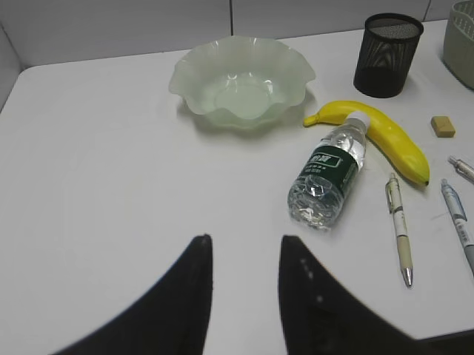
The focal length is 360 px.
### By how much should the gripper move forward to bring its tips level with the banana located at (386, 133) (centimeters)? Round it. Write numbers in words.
Thirty-six centimetres

